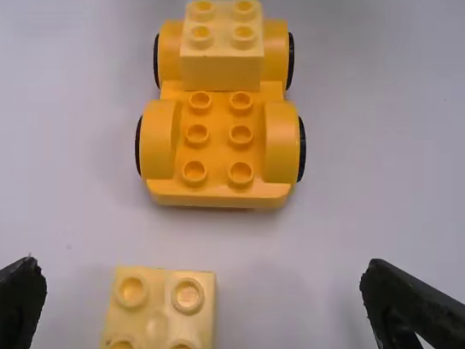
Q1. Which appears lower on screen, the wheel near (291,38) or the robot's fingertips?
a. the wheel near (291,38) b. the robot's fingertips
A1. b

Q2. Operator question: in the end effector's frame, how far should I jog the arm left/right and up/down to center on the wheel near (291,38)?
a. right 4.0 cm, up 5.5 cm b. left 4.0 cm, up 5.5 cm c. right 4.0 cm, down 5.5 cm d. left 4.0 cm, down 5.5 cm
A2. a

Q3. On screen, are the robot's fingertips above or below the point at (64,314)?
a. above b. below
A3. a

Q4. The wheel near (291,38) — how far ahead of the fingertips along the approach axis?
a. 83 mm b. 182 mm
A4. a

